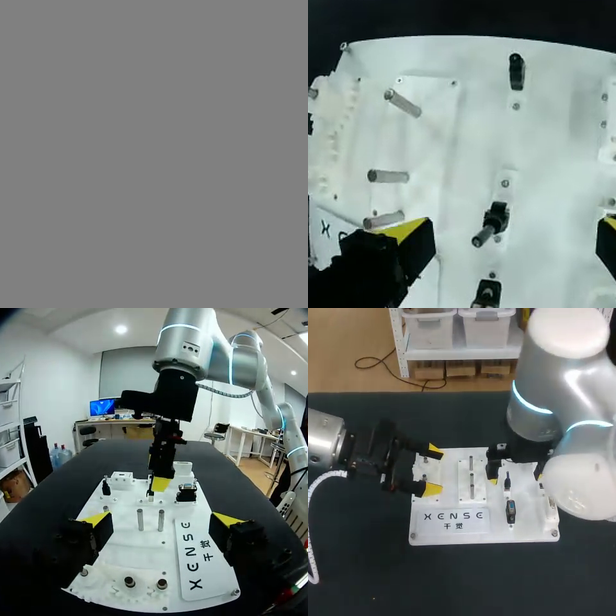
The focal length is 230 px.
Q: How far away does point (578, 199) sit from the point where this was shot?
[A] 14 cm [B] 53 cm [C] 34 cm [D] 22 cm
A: [A] 14 cm
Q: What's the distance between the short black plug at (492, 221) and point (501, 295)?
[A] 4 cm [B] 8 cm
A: [B] 8 cm
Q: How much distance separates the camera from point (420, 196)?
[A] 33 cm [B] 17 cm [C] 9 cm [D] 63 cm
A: [B] 17 cm
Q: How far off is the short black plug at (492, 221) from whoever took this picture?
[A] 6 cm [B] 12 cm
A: [B] 12 cm
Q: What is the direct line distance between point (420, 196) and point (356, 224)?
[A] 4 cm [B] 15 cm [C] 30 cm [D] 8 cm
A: [D] 8 cm
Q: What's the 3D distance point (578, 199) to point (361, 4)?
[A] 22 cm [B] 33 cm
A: [B] 33 cm
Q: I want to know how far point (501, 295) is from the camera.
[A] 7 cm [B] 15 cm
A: [B] 15 cm
